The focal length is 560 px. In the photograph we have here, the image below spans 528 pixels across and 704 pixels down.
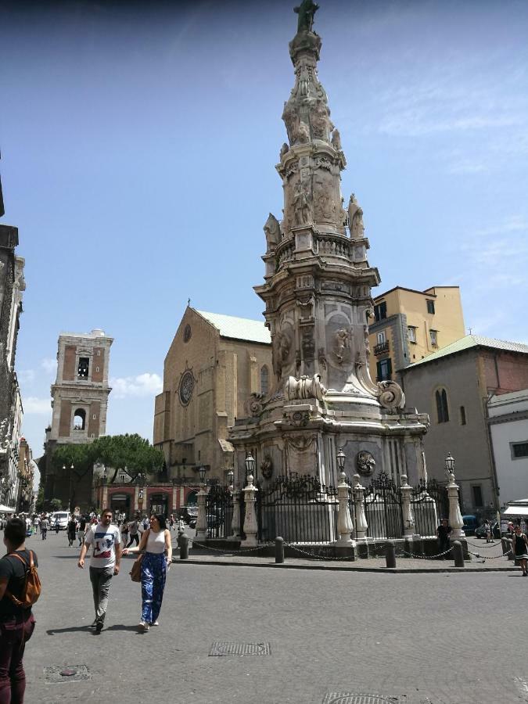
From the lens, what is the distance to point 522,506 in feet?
81.8

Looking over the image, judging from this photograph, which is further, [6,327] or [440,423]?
[6,327]

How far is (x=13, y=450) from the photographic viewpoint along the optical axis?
67.9m

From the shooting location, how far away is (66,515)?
46938mm

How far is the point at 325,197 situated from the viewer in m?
23.6

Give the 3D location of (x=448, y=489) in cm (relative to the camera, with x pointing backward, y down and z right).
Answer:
(-1850, 450, 605)

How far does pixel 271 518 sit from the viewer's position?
18.9 m

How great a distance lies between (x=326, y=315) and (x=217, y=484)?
797 centimetres

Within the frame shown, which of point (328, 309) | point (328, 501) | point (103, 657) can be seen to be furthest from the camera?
point (328, 309)

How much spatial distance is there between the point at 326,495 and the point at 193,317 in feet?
180

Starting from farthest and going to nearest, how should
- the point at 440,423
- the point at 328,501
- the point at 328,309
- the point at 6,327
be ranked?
the point at 6,327
the point at 440,423
the point at 328,309
the point at 328,501

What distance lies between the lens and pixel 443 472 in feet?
129

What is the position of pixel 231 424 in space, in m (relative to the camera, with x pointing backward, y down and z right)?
(-59.56, 7.64, -3.39)

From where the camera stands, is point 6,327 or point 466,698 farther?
point 6,327

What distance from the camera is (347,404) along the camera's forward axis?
2019 centimetres

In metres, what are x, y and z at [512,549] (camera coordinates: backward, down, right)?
(-18.08, 6.33, 7.97)

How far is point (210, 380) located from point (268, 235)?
40.2 metres

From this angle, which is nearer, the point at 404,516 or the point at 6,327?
the point at 404,516

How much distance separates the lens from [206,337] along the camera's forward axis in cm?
6688

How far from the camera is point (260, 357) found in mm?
66812

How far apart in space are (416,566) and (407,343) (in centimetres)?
3335

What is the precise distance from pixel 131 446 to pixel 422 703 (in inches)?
2586

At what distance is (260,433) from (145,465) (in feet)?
160
